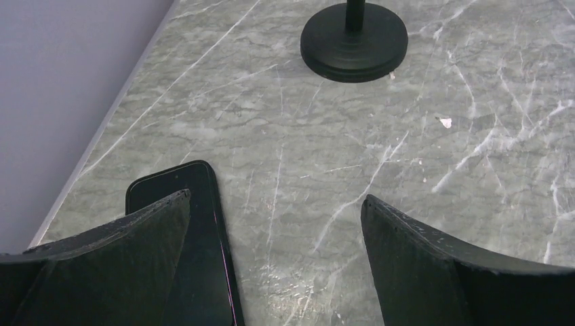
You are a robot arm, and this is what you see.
Relative to where the hand is now, is the black phone case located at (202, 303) left or right?
Answer:
Left.
